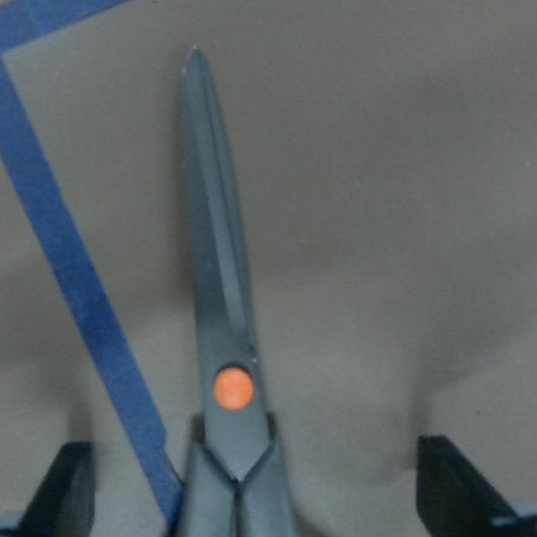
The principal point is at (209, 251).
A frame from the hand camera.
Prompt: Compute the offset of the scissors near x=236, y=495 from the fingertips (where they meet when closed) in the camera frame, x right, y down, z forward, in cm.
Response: (-0.5, 0.4, -1.9)

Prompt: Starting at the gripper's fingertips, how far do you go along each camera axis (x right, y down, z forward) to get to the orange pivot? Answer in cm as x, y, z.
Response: (-0.6, -2.5, -2.0)

